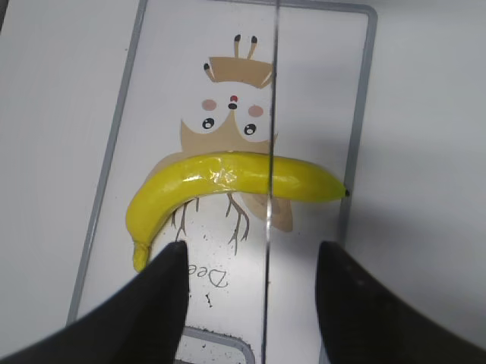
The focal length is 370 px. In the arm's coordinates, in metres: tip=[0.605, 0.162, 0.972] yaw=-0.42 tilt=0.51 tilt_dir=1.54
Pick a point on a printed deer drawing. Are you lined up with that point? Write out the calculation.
Printed deer drawing: at (231, 106)
Going straight down, the gripper lands at: (296, 236)
Offset right in the image: about -0.055 m
Offset up in the image: about 0.111 m
Image right, in the arm's axes = (cos(yaw), sin(yaw)) = (cos(-0.42), sin(-0.42)) = (0.913, -0.408)
Image up, in the arm's axes = (-sin(yaw), cos(yaw)) = (0.408, 0.913)
Move = offset right * image right + offset up * image up = -0.055 * (0.913, -0.408) + 0.111 * (0.408, 0.913) = (-0.005, 0.124) m
Target = tip + move = (0.605, 0.162) + (-0.005, 0.124) = (0.600, 0.286) m
Distance to move = sqrt((-0.005)^2 + 0.124^2) = 0.124 m
Lined up (within 0.02 m)? 0.124 >= 0.02, so no
